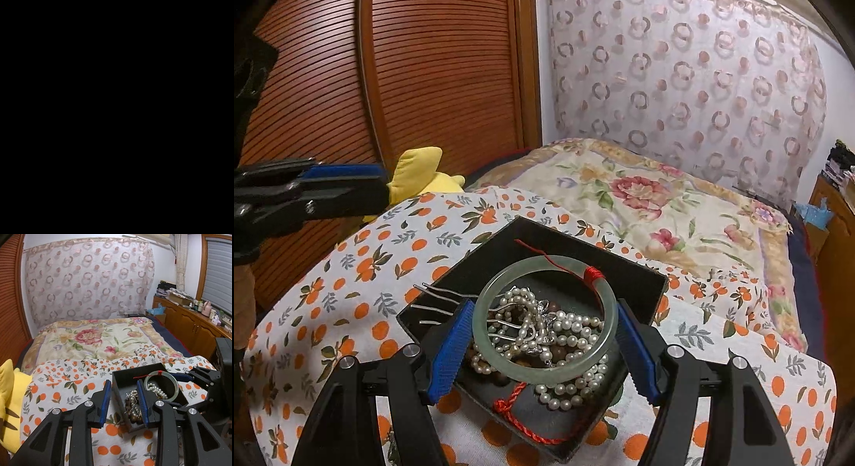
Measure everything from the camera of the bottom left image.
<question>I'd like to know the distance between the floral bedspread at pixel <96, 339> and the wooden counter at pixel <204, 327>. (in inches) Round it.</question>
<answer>Between the floral bedspread at pixel <96, 339> and the wooden counter at pixel <204, 327>, the distance is 52 inches.</answer>
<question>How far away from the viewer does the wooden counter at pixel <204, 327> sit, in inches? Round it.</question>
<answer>The wooden counter at pixel <204, 327> lies at roughly 41 inches from the camera.</answer>
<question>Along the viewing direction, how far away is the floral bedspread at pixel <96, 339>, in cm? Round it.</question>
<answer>From where the picture was taken, the floral bedspread at pixel <96, 339> is about 96 centimeters away.</answer>
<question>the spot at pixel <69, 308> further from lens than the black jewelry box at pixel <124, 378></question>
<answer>Yep</answer>
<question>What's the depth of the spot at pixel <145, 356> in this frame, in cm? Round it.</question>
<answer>From the viewpoint of this photo, the spot at pixel <145, 356> is 69 centimeters away.</answer>
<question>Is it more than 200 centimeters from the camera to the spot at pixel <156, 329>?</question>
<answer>Nope</answer>
